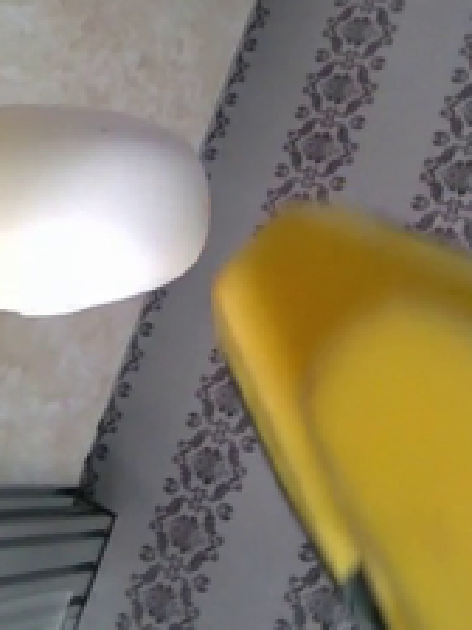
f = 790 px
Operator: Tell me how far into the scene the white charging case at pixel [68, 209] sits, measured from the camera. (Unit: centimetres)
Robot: 7.1
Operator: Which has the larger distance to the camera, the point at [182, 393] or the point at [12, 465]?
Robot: point at [182, 393]
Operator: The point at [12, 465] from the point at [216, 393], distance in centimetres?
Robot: 19.5
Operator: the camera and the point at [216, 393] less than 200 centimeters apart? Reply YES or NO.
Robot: YES
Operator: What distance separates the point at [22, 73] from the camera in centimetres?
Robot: 47.1
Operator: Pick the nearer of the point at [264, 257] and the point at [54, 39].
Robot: point at [264, 257]
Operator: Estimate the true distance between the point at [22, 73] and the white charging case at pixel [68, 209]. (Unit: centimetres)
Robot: 44.0
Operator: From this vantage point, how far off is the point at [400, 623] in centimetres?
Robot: 7.6
